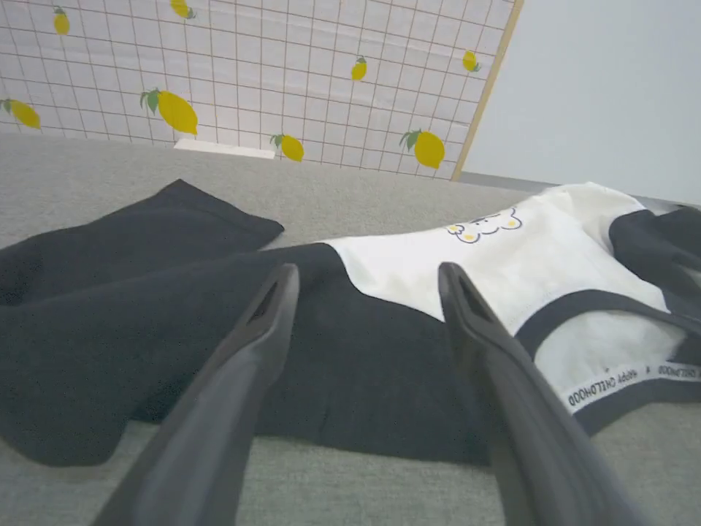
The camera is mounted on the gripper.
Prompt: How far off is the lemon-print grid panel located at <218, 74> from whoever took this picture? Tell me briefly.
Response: Its depth is about 29.1 inches.

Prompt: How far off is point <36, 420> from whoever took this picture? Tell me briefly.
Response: Its depth is about 5.3 inches.

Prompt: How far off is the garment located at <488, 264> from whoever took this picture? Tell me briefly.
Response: Its depth is about 9.5 inches.

